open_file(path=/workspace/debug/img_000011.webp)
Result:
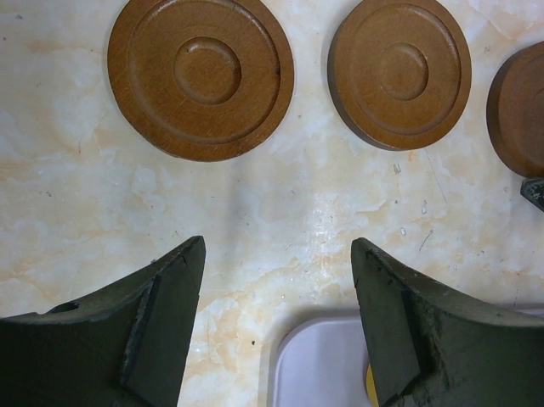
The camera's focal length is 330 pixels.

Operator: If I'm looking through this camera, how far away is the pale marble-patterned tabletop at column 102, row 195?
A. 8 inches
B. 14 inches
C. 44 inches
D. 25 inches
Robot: A
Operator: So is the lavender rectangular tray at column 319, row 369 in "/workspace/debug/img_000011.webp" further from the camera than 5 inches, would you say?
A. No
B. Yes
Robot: B
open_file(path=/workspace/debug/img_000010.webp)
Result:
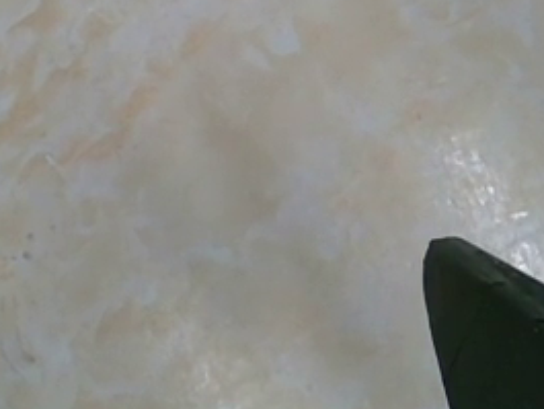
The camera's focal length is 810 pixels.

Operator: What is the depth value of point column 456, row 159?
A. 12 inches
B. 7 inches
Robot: A
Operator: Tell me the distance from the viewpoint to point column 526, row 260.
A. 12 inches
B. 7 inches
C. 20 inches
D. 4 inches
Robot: A
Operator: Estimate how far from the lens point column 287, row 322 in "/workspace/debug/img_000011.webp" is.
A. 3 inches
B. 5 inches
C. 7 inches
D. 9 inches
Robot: D
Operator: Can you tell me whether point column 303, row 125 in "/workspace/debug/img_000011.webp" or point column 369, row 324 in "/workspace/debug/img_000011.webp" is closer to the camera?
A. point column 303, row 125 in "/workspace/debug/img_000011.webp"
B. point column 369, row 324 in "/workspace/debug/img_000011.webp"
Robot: B
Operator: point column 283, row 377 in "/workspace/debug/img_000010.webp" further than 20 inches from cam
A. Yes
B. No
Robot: B
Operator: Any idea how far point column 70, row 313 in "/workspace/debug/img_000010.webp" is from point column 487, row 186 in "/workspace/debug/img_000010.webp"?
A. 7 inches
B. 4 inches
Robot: A
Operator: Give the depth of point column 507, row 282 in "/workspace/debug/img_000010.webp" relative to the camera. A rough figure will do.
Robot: 5 inches
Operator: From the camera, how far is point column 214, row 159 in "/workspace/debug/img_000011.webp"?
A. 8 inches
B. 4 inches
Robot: A
